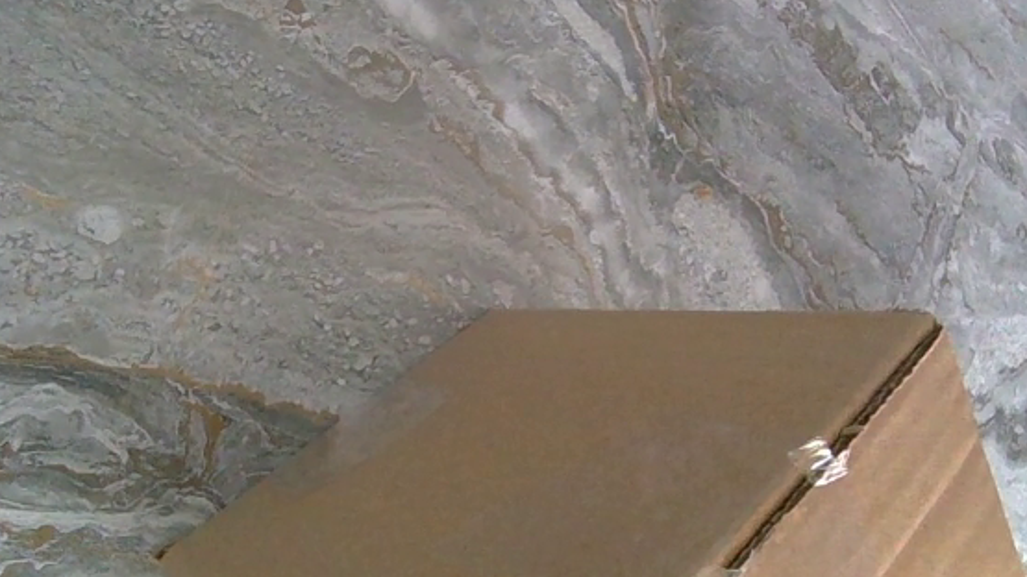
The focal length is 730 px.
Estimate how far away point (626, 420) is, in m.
0.14
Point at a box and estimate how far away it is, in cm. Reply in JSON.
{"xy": [585, 455], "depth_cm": 13.7}
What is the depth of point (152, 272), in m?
0.20
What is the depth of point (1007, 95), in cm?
45.4
